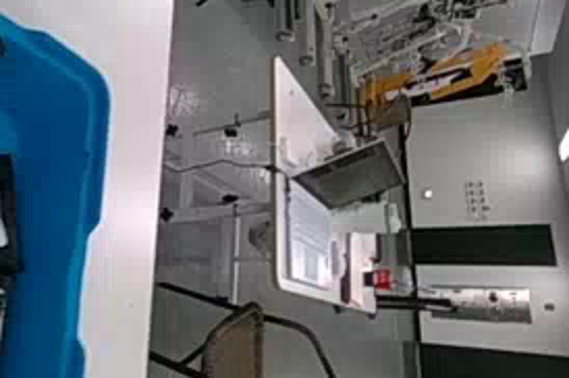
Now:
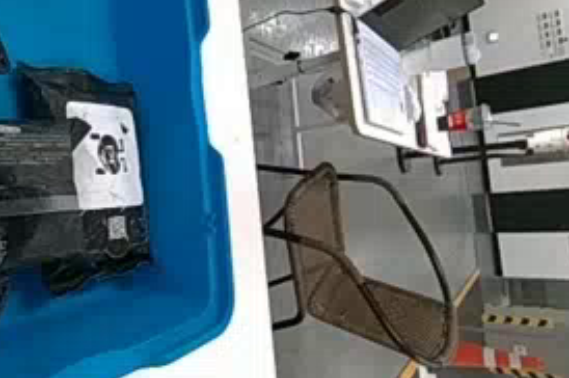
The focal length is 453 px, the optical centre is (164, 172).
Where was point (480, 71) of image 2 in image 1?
[416, 223]
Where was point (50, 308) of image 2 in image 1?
out of view
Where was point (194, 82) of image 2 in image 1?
[72, 274]
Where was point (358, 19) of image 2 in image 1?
[291, 179]
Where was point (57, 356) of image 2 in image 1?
out of view
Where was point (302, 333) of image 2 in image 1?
out of view
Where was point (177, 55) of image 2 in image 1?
[63, 243]
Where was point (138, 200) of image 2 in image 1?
out of view
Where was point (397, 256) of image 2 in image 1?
out of view
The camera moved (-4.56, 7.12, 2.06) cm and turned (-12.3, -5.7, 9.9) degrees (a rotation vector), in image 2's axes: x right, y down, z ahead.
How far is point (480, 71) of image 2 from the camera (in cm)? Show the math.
Same point in image 1: (416, 223)
Lens distortion: small
Without the rotation = (416, 223) rotated by (12.3, 5.7, -9.9) degrees = (478, 74)
Disparity in y = 74 - 71 = 3 px, too small to triangulate
Depth by eye ≈ 689.8 cm
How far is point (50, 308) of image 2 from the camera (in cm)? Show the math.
Same point in image 1: out of view, so can't triangulate
Depth by eye ≈ 28.5 cm
